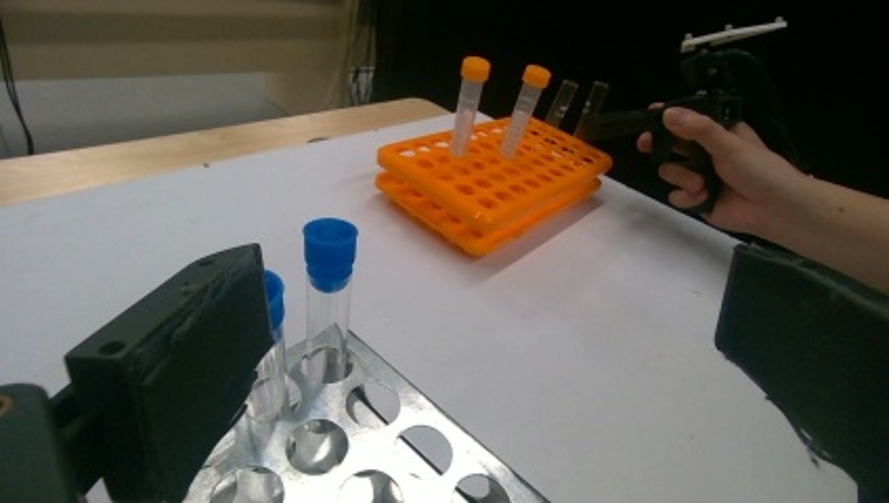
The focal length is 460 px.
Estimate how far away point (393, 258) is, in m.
0.345
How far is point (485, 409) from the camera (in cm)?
25.4
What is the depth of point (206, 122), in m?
1.870
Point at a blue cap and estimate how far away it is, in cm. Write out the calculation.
Pixel: (328, 233)
Edges: (331, 219), (331, 292)
Apparent size = 292 - 219 = 73 px
Real size ≈ 2.3 cm
Depth = focal length * real size / apparent size = 460 * 2.3 / 73 = 14.5 cm
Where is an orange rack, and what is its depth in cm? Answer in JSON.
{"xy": [479, 195], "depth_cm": 35.3}
